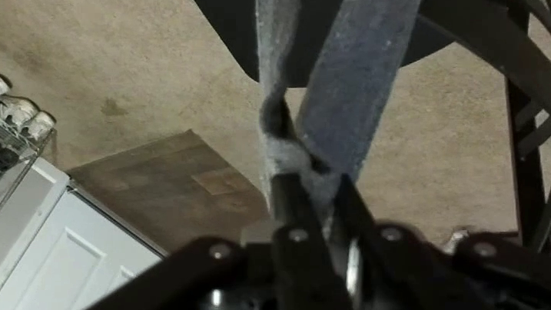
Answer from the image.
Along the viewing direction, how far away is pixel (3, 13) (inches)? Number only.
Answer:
76.3
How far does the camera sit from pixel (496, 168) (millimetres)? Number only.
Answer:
1716
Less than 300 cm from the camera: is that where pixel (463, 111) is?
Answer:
yes
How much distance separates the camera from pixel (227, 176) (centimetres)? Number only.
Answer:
237.0
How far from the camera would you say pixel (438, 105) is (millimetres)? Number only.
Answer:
1588
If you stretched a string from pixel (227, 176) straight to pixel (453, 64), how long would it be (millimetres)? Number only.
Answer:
1160
